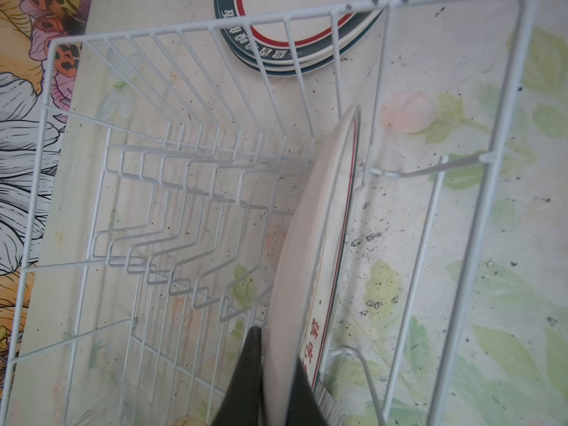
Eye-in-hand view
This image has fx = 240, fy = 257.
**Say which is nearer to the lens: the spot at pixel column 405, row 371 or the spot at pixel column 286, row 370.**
The spot at pixel column 286, row 370, I think.

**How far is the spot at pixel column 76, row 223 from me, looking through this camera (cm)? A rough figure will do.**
Approximately 36 centimetres.

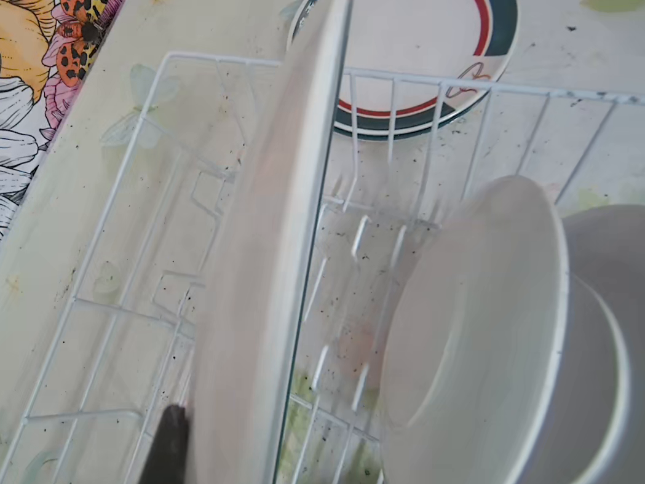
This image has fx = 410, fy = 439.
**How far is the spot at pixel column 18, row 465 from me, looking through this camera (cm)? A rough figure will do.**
Approximately 37 centimetres.

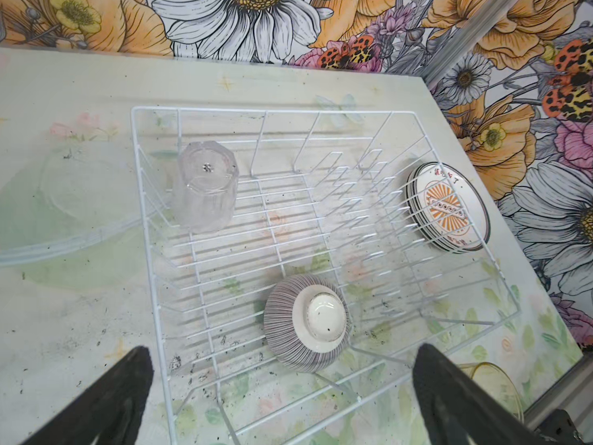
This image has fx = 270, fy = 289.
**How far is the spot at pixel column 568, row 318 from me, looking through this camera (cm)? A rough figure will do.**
Approximately 65 centimetres.

